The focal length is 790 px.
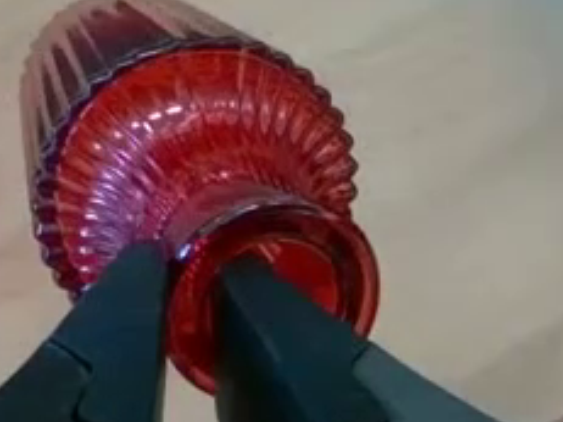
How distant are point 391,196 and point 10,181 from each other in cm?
12.8

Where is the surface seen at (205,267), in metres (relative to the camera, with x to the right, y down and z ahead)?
(-0.010, 0.007, 0.099)

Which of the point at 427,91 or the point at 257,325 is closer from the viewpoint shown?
the point at 257,325

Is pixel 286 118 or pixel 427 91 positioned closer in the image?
pixel 286 118

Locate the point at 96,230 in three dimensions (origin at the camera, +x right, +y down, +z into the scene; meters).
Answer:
(-0.028, 0.003, 0.119)

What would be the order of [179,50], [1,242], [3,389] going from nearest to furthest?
[3,389] → [179,50] → [1,242]

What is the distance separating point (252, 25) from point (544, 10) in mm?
107

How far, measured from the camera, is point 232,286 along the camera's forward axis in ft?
0.300

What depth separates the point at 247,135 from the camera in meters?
0.120

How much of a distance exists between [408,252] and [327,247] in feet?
0.591

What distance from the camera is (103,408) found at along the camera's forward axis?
6.2 centimetres

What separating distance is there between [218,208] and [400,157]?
184 millimetres

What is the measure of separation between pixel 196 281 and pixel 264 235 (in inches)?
0.43

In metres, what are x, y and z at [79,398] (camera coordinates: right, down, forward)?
(-0.016, 0.015, 0.063)

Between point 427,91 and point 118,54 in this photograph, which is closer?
point 118,54

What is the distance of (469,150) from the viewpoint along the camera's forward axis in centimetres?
28.9

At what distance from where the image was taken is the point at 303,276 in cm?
10.6

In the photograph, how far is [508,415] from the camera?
0.464m

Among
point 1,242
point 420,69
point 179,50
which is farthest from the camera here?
point 420,69

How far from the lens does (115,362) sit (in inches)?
2.77

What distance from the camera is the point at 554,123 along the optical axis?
299 millimetres

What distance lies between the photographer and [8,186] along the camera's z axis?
0.241m
